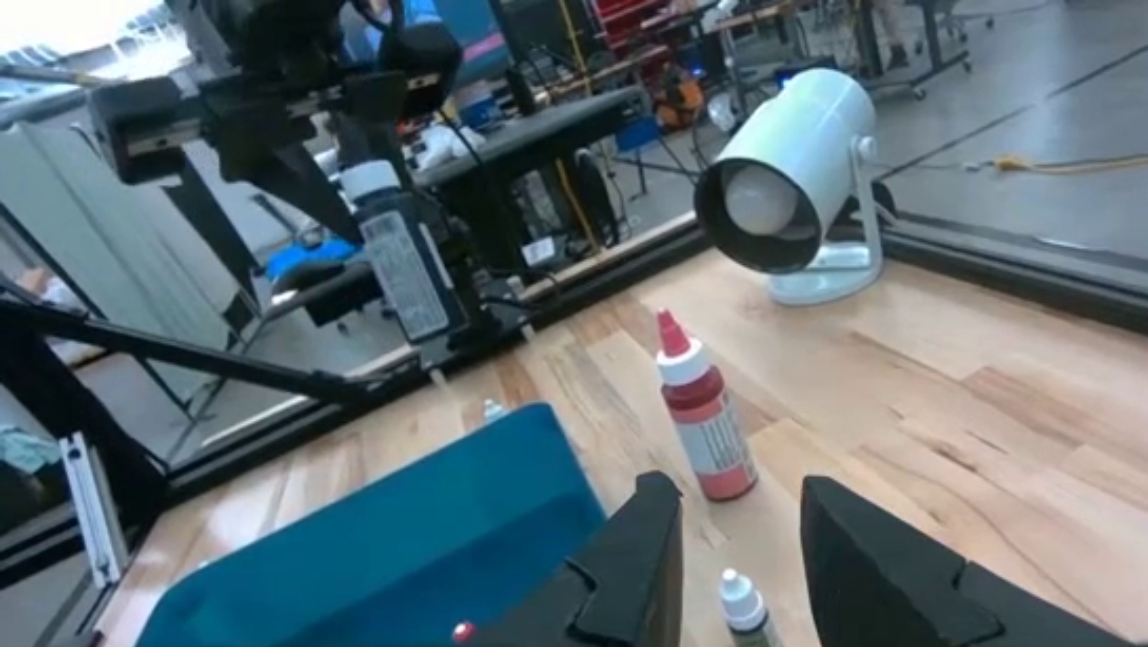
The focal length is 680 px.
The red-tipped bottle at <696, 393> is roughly 34 millimeters across.
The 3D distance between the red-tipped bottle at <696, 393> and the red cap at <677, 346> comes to 27 millimeters.
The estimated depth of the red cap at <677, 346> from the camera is 366 millimeters.
